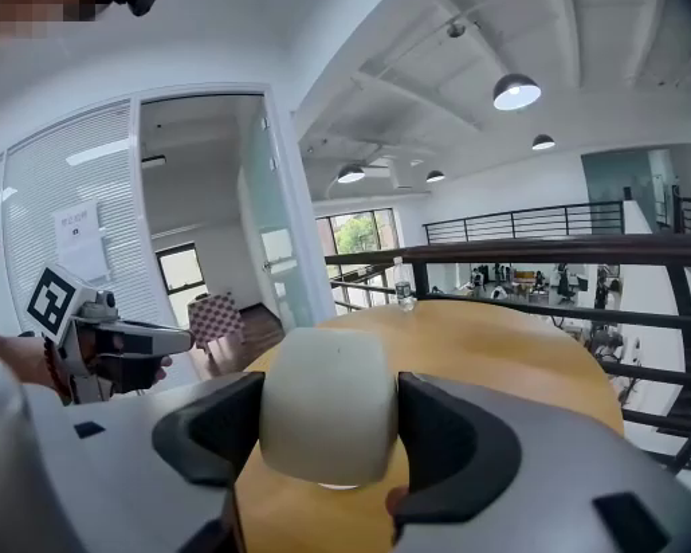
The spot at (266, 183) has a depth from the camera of 1.486 metres.
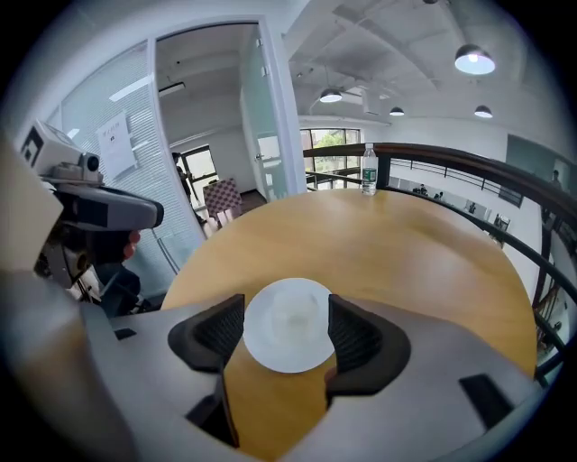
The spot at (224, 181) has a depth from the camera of 2.363 metres.
